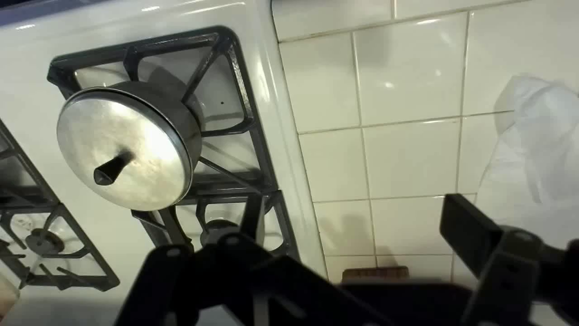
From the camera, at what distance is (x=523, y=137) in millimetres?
377

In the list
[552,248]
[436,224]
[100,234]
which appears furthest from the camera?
[100,234]

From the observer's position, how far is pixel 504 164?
1.306 feet

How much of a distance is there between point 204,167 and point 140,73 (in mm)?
154

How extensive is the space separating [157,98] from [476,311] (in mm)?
363

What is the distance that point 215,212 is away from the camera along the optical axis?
545mm

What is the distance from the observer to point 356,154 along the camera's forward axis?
0.432 meters

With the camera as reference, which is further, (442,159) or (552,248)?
(442,159)

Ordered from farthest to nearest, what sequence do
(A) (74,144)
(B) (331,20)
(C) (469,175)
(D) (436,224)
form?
(D) (436,224) > (C) (469,175) > (A) (74,144) > (B) (331,20)

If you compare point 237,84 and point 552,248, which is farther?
point 237,84

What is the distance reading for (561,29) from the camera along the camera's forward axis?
319 millimetres

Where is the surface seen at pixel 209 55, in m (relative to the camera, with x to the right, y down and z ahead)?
(-0.096, -0.127, 0.384)

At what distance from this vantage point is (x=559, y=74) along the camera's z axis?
33.9 cm

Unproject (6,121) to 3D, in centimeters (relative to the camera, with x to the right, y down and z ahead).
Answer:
(-44.2, -6.8, 51.3)

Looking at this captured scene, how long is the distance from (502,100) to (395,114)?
0.368 feet

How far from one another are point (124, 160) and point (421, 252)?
42.8 centimetres

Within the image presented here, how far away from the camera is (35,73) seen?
0.455m

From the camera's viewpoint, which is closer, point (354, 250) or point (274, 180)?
point (274, 180)

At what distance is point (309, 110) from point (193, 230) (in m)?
0.300

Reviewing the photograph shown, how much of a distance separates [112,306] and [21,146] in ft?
1.304

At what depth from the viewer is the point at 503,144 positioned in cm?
38.6

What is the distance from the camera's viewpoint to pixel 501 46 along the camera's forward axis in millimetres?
335

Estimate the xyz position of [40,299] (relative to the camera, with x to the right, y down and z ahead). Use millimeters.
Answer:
(-603, 321, 794)
